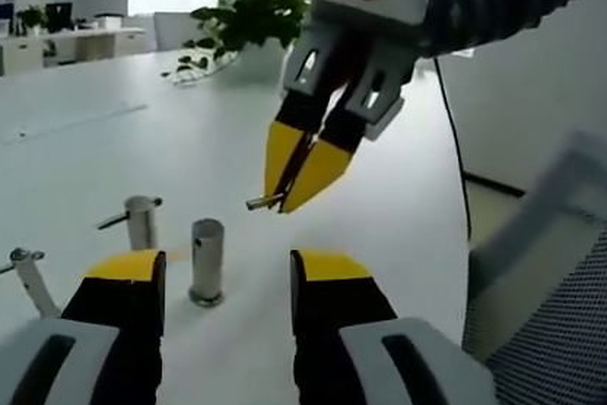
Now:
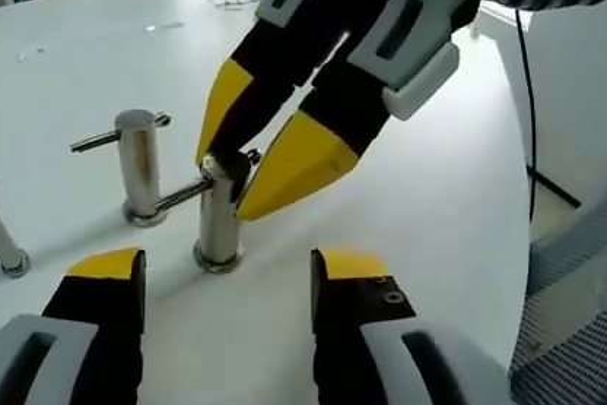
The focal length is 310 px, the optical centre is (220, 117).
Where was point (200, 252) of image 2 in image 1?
[194, 293]
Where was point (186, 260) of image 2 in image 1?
[185, 302]
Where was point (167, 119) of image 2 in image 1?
[159, 201]
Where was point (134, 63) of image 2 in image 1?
[112, 148]
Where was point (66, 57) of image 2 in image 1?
[49, 143]
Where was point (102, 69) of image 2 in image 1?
[85, 154]
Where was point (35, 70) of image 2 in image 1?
[24, 156]
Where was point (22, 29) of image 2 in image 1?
out of view
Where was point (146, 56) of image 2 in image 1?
[120, 140]
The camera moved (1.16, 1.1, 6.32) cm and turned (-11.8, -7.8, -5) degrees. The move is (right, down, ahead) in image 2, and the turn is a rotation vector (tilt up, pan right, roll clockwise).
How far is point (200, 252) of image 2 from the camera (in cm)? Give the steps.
Same point in image 1: (194, 293)
Lens distortion: too large to triangulate
Depth by eye ≈ 14.8 cm
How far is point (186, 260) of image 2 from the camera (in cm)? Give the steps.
Same point in image 1: (185, 302)
Lens distortion: too large to triangulate
Depth by eye ≈ 14.8 cm
